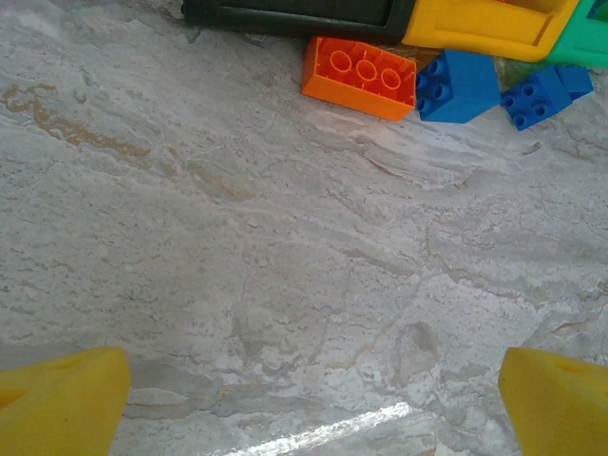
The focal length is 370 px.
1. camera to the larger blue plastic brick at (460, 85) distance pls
21.9 cm
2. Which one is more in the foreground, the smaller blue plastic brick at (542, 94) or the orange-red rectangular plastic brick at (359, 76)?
the orange-red rectangular plastic brick
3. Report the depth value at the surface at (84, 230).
16.3 cm
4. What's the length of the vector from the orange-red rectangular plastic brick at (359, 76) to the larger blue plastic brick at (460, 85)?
6.3 cm
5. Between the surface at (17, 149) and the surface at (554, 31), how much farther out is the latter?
7.8 cm
